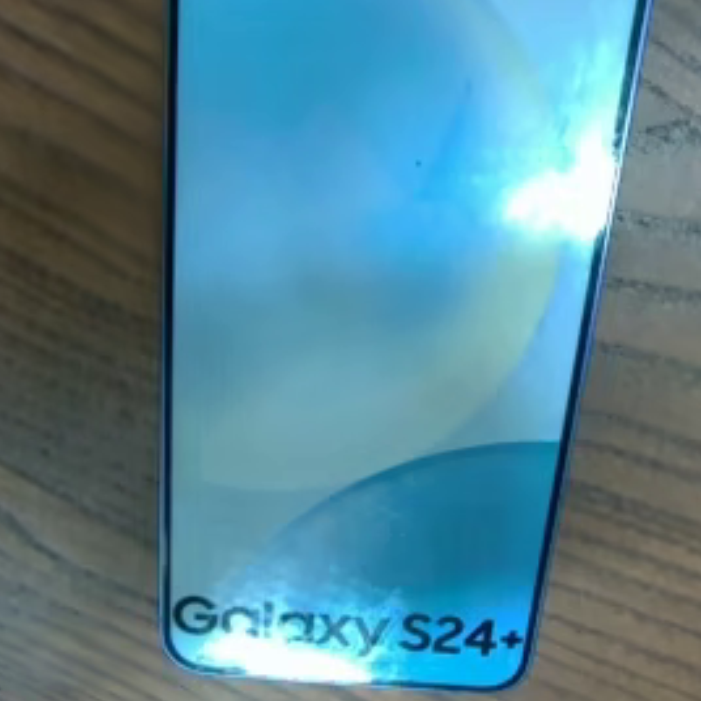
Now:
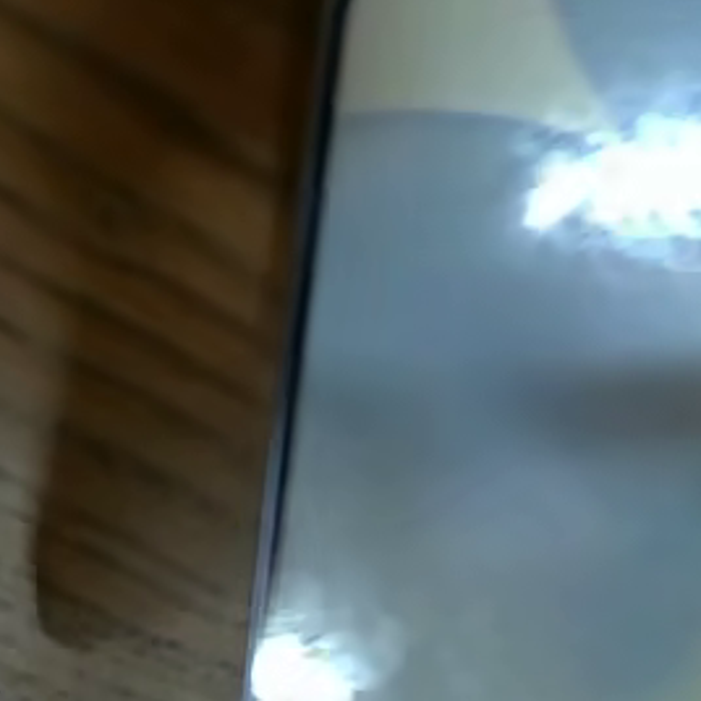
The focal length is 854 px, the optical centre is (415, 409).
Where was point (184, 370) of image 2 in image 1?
[107, 88]
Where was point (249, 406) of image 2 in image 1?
[152, 113]
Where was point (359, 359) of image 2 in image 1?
[214, 61]
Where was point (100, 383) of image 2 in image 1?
[53, 100]
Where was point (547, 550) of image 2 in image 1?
[352, 193]
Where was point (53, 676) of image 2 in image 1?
[32, 336]
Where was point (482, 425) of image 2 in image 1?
[297, 101]
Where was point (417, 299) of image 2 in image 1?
[245, 14]
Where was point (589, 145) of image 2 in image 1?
out of view
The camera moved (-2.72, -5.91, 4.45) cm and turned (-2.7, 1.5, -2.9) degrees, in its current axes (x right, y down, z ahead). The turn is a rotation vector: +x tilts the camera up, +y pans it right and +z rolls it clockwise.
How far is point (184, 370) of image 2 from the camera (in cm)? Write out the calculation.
Same point in image 1: (107, 88)
Lens distortion: small
Without the rotation = (107, 88) rotated by (2.7, -1.5, 2.9) degrees = (93, 21)
Disparity in y = 21 - 370 = -349 px
Pixels from centre = 21 - 409 = -388 px
Depth = (focal length * move down - pixels from centre * move ahead) / disparity = (854 * (-5.91) - (-388) * 4.45) / (-349) = (-5047.14 - (-1726.6)) / (-349) = -3320.54 / (-349) = 9.5 cm
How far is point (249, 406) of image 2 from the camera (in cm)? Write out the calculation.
Same point in image 1: (152, 113)
Lens distortion: small
Without the rotation = (152, 113) rotated by (2.7, -1.5, 2.9) degrees = (139, 50)
Disparity in y = 50 - 406 = -356 px
Pixels from centre = 50 - 409 = -359 px
Depth = (focal length * move down - pixels from centre * move ahead) / disparity = (854 * (-5.91) - (-359) * 4.45) / (-356) = (-5047.14 - (-1597.55)) / (-356) = -3449.59 / (-356) = 9.7 cm
